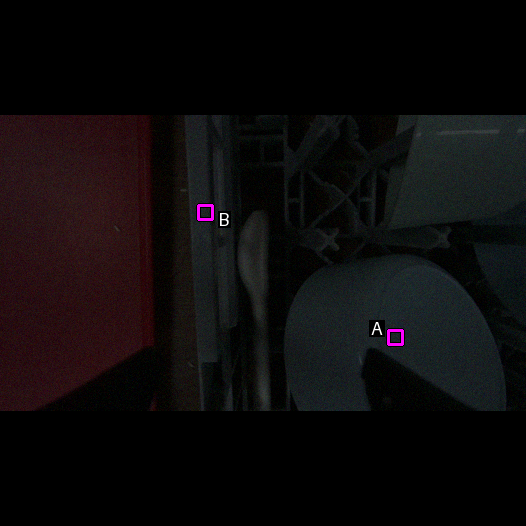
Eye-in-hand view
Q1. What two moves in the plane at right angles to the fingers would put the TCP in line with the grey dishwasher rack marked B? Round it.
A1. Shift 2 cm to the left and 4 cm up.

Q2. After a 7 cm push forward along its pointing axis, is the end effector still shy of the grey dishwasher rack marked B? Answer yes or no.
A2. No.

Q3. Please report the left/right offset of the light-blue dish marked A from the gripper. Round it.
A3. Roughly 6 cm to the right.

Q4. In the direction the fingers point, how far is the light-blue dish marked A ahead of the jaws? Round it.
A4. About 2 cm, forward only.

